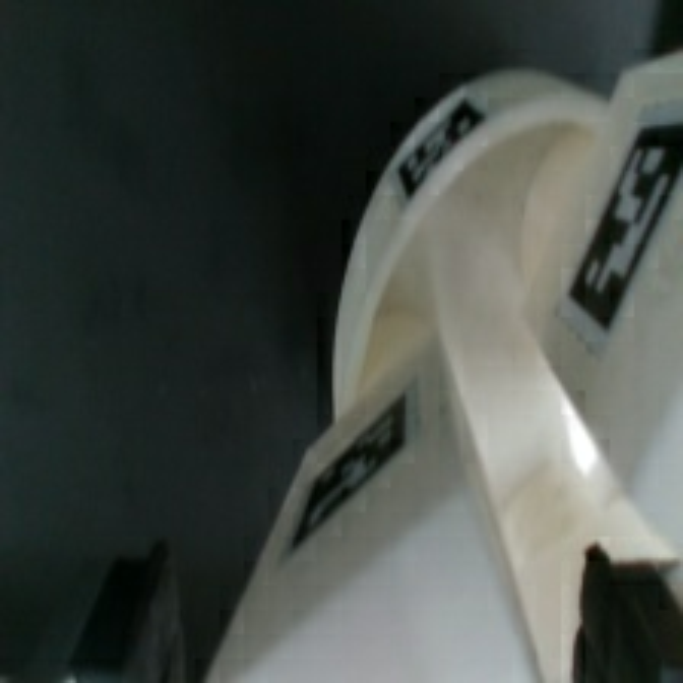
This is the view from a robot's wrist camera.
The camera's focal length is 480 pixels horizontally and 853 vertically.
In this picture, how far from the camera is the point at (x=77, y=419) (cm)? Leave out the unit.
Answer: 14.8
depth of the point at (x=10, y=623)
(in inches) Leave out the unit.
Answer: 6.4
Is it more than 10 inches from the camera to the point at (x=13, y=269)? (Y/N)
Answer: N
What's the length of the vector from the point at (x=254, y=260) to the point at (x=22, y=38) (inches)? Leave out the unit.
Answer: 2.6
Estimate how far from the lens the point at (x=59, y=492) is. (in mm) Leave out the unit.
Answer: 153
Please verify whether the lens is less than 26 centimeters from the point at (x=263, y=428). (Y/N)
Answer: Y
